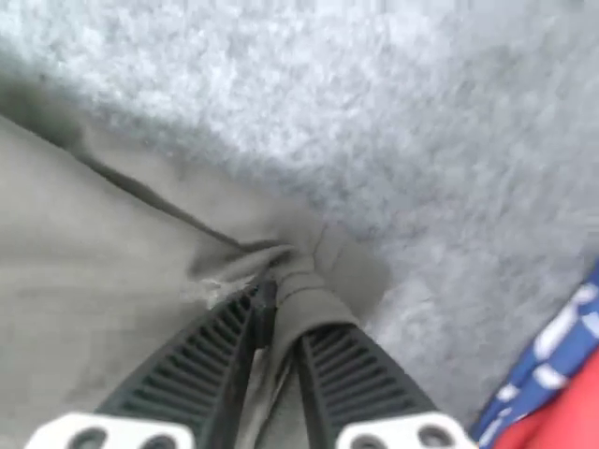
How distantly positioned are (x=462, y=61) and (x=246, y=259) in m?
0.094

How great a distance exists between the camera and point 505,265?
156mm

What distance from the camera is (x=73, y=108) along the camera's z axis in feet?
0.427

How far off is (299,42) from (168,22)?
4.0 centimetres

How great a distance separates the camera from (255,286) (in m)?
0.127

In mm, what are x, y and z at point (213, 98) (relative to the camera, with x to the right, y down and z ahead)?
(-26, -40, 137)

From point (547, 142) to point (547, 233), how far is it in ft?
0.107

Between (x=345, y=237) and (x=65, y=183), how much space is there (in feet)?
0.287

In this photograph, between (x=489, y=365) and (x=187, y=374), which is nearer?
(x=187, y=374)

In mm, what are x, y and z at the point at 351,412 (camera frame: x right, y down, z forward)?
(11, 36, 81)

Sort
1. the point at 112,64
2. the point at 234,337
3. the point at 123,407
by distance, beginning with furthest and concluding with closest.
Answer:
the point at 112,64 → the point at 234,337 → the point at 123,407

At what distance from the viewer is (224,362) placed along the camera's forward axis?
97 mm

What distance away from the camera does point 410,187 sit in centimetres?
14.7

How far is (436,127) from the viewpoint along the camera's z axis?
14.2 cm

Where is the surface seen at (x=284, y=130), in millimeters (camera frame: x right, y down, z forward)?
(-4, -30, 140)

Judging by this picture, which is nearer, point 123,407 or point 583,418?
point 123,407

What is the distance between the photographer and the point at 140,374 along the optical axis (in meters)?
0.087

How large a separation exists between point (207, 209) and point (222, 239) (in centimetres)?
1.1

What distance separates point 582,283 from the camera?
0.523ft

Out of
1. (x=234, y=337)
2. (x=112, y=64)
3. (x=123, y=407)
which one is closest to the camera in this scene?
(x=123, y=407)

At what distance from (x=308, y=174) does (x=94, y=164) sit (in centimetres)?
6.7

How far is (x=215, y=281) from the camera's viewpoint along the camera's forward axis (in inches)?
5.51

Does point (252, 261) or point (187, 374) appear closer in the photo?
point (187, 374)
